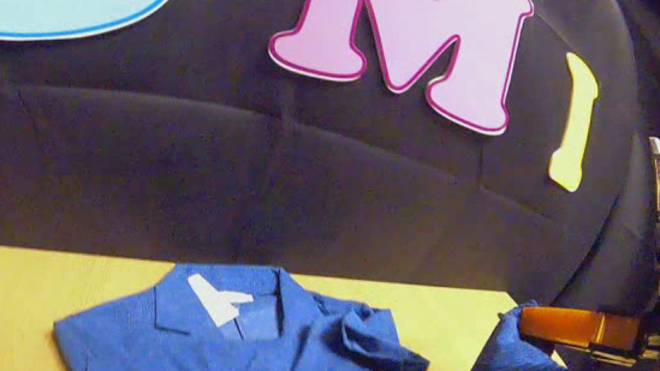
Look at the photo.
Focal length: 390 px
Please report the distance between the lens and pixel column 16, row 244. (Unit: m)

0.388 m

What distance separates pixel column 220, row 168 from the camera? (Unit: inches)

17.9 in

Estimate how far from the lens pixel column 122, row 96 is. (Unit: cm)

36.8 cm

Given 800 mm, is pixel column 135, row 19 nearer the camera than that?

Yes

